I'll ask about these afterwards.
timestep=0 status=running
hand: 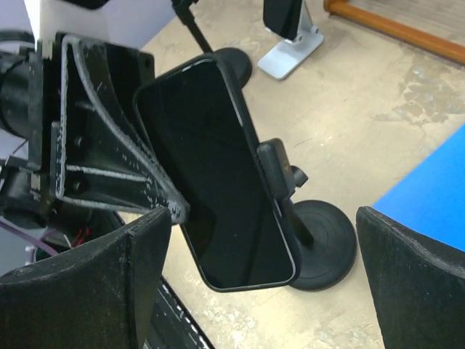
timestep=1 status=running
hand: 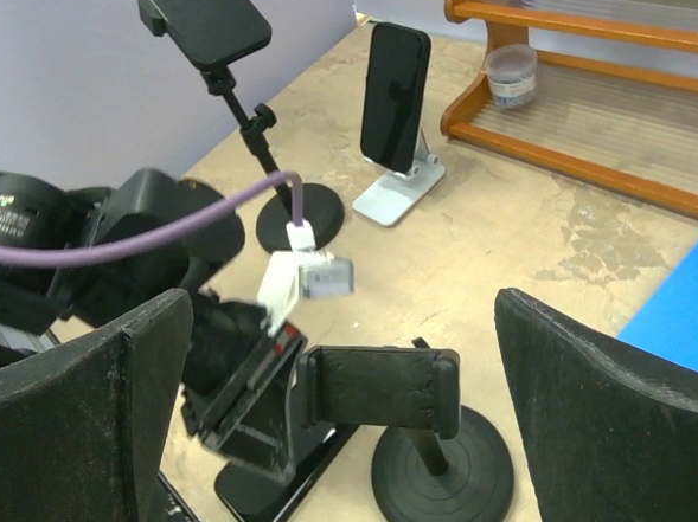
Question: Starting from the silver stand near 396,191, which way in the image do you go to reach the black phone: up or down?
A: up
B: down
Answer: A

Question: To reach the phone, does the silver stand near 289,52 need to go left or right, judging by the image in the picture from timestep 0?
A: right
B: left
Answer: B

